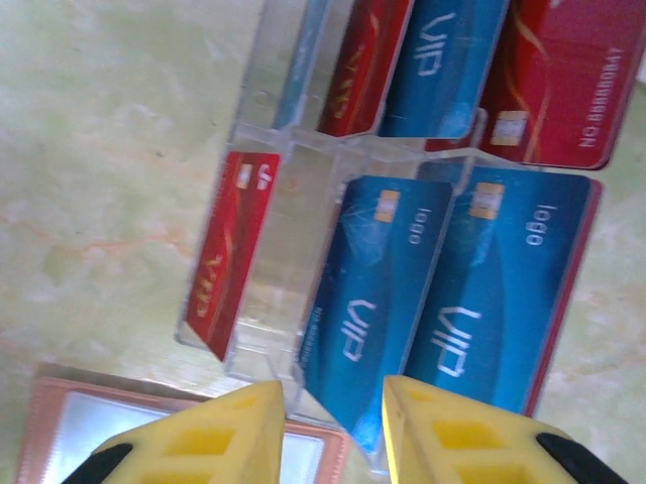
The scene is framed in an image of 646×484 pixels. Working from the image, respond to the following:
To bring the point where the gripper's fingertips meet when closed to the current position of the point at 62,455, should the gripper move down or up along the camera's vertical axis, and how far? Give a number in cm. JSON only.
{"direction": "down", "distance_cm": 6.7}

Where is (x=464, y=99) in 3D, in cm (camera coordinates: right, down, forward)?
(4.2, -4.3, 11.7)

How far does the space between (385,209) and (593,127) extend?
0.063 m

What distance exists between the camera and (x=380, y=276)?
13.2cm

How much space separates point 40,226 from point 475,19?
20.3 cm

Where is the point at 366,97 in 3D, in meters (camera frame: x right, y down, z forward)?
(0.014, -0.051, 0.138)

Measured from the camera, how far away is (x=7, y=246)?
184 mm

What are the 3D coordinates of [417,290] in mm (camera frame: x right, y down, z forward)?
(28, 15, 118)

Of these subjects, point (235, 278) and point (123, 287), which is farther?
point (123, 287)

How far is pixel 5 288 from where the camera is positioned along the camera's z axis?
18.6cm

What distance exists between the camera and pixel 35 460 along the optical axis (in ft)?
0.624

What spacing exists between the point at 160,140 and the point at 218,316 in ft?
0.299

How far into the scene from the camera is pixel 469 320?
116 millimetres

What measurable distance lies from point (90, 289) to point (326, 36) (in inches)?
6.67

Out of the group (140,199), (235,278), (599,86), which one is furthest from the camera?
(140,199)

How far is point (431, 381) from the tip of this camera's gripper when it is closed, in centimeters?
4.3

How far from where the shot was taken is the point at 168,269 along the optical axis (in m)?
0.196

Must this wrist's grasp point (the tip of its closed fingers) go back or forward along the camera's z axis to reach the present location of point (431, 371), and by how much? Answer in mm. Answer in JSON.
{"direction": "forward", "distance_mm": 29}

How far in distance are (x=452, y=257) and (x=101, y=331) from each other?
172 millimetres

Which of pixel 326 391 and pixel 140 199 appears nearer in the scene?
pixel 326 391

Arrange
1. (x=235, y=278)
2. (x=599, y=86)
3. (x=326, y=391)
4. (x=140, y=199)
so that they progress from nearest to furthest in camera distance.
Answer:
(x=599, y=86) < (x=326, y=391) < (x=235, y=278) < (x=140, y=199)

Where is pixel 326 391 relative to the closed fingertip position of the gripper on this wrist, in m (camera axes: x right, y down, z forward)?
(-0.002, 0.016, 0.046)

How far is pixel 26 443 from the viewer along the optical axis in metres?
0.192

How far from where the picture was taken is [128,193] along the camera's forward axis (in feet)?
0.624

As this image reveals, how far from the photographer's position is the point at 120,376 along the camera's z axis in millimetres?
197

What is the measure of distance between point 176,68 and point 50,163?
0.245 feet

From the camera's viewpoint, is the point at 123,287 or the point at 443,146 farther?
the point at 123,287
